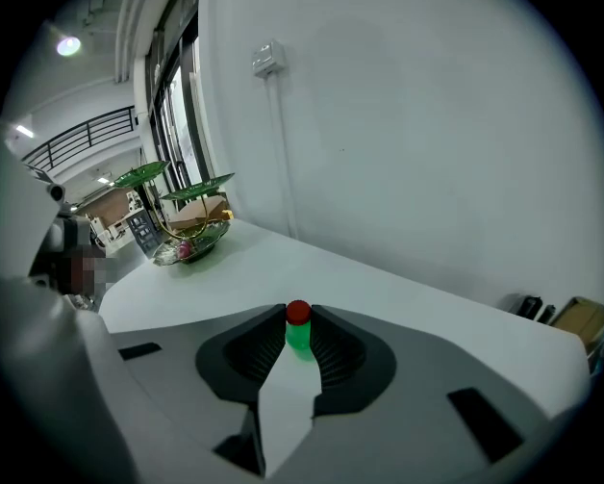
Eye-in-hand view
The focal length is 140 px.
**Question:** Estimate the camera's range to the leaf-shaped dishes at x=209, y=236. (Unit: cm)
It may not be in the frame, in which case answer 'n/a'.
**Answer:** 41.7 cm

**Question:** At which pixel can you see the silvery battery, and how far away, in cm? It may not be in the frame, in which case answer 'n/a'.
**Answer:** n/a

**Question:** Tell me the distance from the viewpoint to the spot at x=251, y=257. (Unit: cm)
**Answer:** 34.7 cm

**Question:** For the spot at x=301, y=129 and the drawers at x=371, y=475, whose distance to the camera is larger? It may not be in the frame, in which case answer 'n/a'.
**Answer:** n/a

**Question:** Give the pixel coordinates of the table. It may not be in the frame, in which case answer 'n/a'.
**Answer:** x=418, y=299

